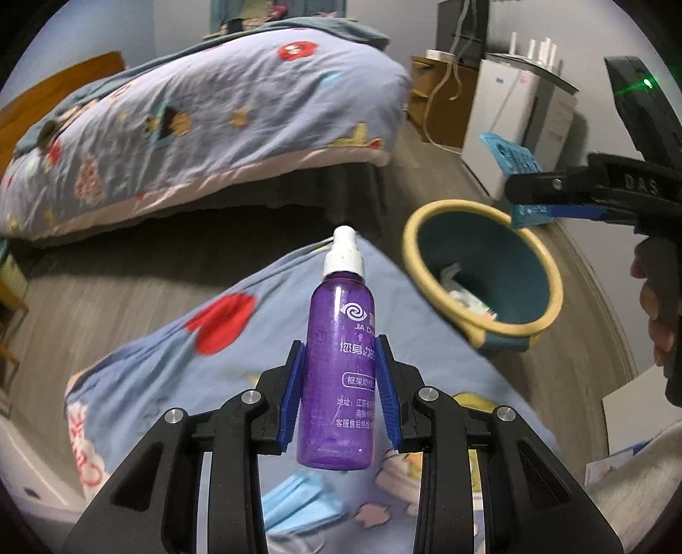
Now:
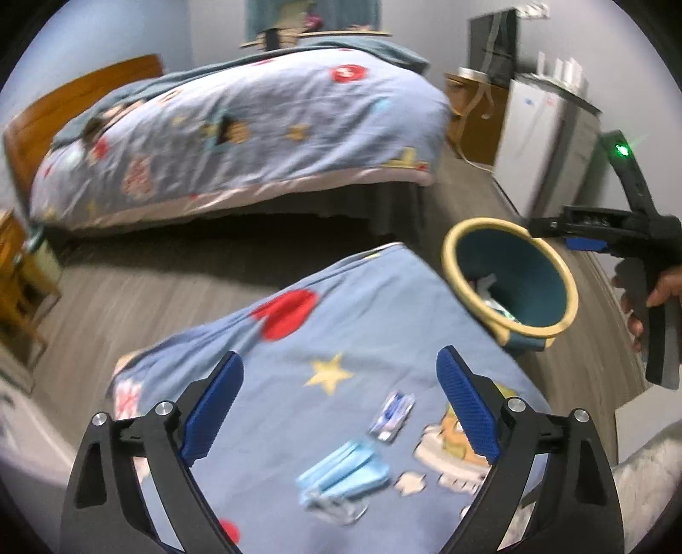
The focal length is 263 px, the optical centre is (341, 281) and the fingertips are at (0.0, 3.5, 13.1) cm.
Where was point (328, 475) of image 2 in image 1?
[274, 512]
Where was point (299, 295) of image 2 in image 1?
[236, 299]
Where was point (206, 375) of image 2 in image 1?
[143, 396]
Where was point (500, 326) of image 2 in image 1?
[473, 325]
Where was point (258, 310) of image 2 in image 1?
[192, 320]
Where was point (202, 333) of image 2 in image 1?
[139, 348]
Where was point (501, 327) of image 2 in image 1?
[475, 327]
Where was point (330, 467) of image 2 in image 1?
[275, 503]
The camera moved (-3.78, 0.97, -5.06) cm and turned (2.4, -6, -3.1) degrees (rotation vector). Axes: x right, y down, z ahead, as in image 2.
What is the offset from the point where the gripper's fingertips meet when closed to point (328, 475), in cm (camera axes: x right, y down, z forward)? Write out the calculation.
In image 1: (274, 512)
Lens distortion: too large to triangulate
Depth by eye ≈ 19.2 cm
Right of the camera ≈ -1.1 cm
Down from the camera ≈ 17.8 cm
From the fingertips = (right, down, depth) - fingertips = (-1.1, 17.8, 19.2) - (0.0, 3.5, 13.1) = (-1.1, 14.3, 6.1) cm
Is that point where the fingertips would close? no
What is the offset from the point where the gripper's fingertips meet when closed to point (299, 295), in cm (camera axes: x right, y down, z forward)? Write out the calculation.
In image 1: (236, 299)
Lens distortion: too large to triangulate
Depth by eye ≈ 35.2 cm
Right of the camera = (x - centre x) · depth / focal length = (299 - 341) · 35.2 / 263 = -5.6 cm
Down from the camera = (y - centre y) · depth / focal length = (295 - 281) · 35.2 / 263 = 1.9 cm
From the fingertips = (right, down, depth) - fingertips = (-5.6, 1.9, 35.2) - (0.0, 3.5, 13.1) = (-5.6, -1.6, 22.1) cm
Is that point where the fingertips would close? no
